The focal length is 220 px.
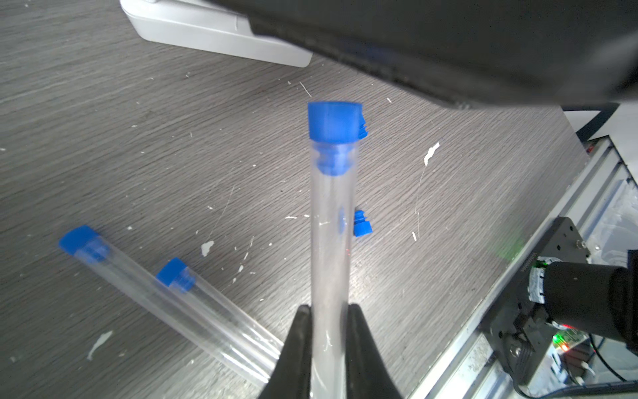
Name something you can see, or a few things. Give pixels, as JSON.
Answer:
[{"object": "test tube", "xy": [330, 241]}]

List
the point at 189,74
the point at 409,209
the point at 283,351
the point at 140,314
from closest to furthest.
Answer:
the point at 283,351 → the point at 140,314 → the point at 189,74 → the point at 409,209

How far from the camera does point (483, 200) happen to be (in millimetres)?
270

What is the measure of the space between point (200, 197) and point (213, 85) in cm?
9.0

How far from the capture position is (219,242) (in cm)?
16.8

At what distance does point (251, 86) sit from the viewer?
19.9 centimetres

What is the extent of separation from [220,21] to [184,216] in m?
0.141

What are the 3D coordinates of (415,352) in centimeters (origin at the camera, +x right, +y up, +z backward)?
(8.7, -13.7, -20.5)

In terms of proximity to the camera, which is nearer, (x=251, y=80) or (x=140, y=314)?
(x=140, y=314)

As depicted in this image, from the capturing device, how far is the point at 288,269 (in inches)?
7.13

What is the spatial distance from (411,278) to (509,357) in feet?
0.419

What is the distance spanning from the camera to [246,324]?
164mm

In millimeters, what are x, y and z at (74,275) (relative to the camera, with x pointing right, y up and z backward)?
(-154, -48, -138)

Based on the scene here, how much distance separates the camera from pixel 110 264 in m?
0.145

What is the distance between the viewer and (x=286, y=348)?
0.069 meters

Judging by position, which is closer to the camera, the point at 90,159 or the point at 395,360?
the point at 90,159

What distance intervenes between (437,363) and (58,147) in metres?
0.341

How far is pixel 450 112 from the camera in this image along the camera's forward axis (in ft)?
0.915
